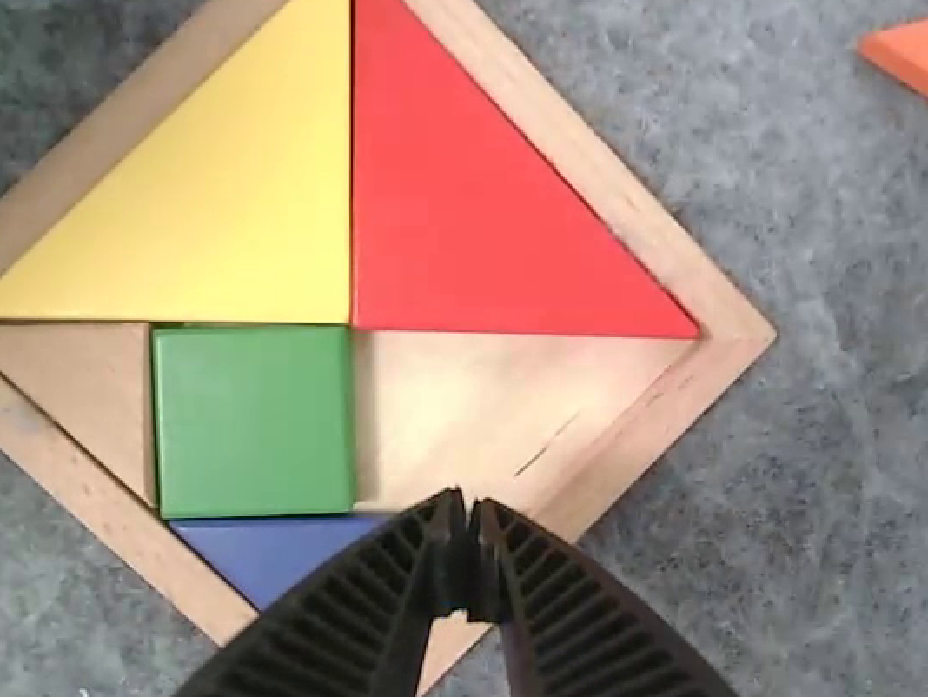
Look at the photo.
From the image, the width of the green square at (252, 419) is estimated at 3.7 cm.
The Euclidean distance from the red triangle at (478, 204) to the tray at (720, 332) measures 5.7 cm.
